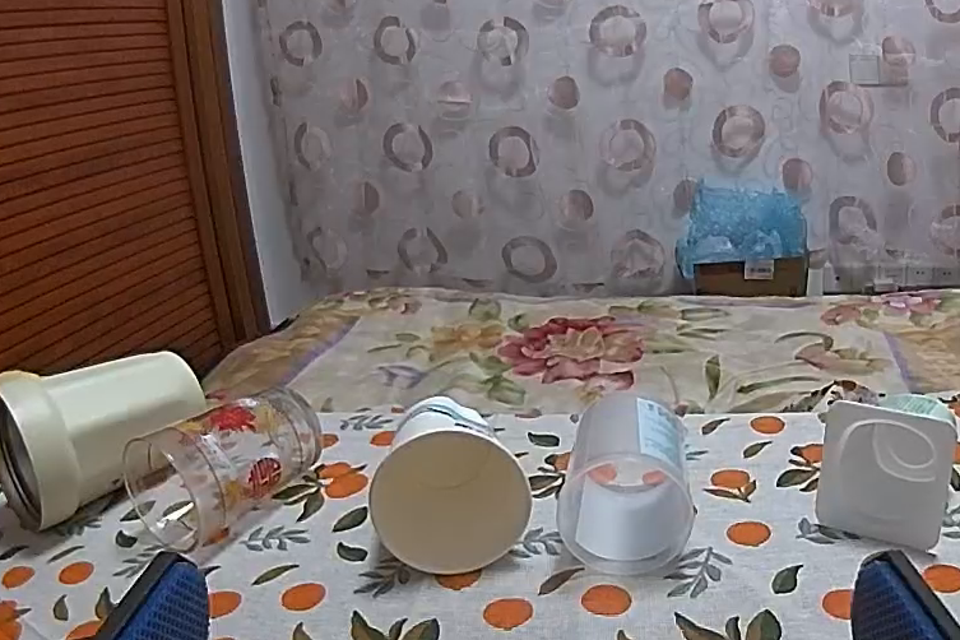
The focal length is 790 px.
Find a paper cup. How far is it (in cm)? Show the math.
Position in the image: (453, 504)
Edge pixels: (384, 457), (524, 532)
Size in pixels = √((524 − 384)² + (532 − 457)²) = 159 px
Real size ≈ 7.1 cm
Depth = focal length × real size / size in pixels = 790 × 7.1 / 159 = 35.3 cm
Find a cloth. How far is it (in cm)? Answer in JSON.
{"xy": [375, 348], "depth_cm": 138.9}
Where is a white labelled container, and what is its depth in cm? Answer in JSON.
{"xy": [885, 486], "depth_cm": 32.3}
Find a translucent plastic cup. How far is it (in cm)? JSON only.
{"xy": [212, 469], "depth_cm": 36.7}
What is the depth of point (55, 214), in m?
1.039
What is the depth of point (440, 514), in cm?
33.8
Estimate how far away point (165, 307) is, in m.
1.311
